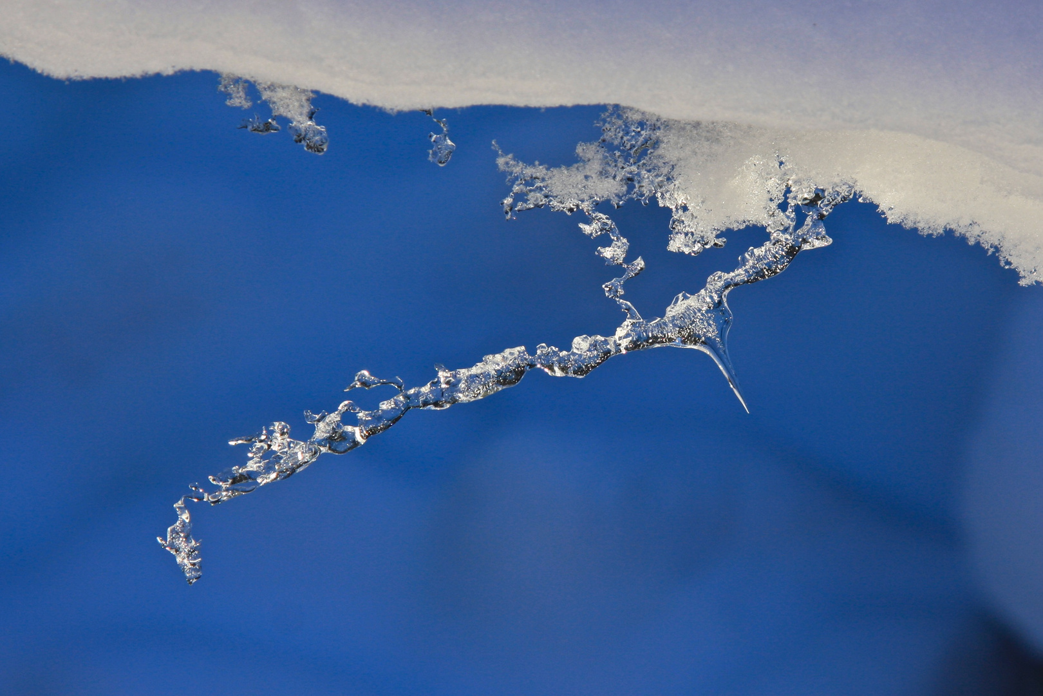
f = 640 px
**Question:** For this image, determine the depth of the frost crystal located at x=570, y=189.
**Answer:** Roughly 0.088 metres.

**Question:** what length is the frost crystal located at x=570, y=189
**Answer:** Roughly 0.105 metres.

